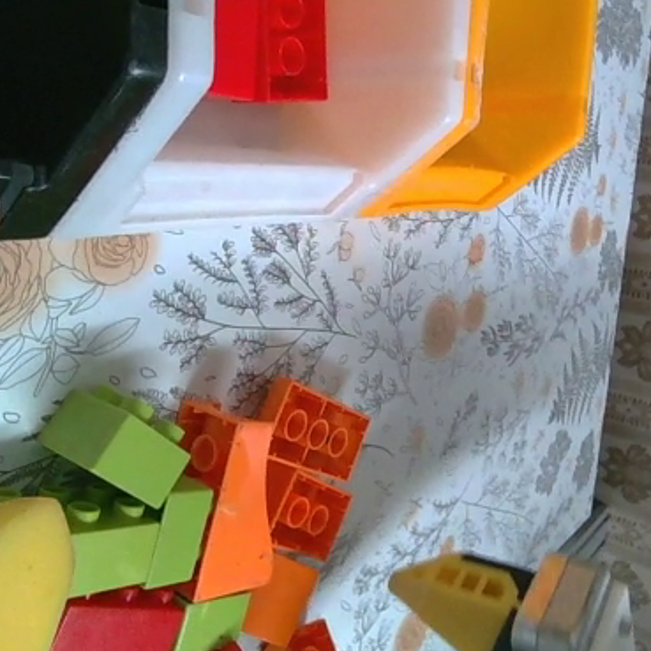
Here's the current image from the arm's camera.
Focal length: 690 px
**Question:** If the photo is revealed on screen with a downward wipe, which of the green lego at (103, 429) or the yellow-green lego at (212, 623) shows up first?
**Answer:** the green lego

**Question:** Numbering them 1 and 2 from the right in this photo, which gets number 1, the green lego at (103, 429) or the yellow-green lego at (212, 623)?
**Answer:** the yellow-green lego

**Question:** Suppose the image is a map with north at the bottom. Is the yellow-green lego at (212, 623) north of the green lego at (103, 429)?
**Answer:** yes

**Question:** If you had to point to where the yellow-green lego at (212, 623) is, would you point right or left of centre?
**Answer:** left

